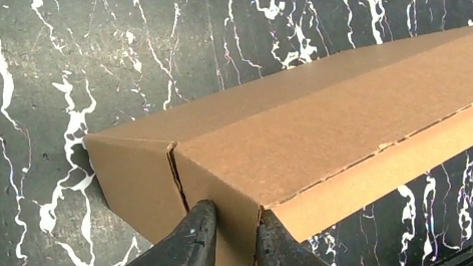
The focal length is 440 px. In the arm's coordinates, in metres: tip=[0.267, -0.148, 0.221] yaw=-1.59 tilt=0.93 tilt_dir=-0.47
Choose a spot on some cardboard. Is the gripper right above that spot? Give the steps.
Cardboard: at (305, 142)
Where the gripper would land: (232, 205)
Gap right in the image ≈ 0.035 m
Gap up in the image ≈ 0.021 m
Image right, in the arm's axes = (cos(yaw), sin(yaw)) = (cos(-1.59), sin(-1.59)) = (-0.019, -1.000)
Image up, in the arm's axes = (-sin(yaw), cos(yaw)) = (1.000, -0.019)
Move = gap right × image right + gap up × image up = 0.035 × (-0.019, -1.000) + 0.021 × (1.000, -0.019) = (0.020, -0.035) m
Target = tip + move = (0.267, -0.148) + (0.020, -0.035) = (0.287, -0.183) m
Length of the move = √(0.020² + (-0.035)²) = 0.040 m
Lined up (within 0.02 m)? 0.040 ≥ 0.02, so no
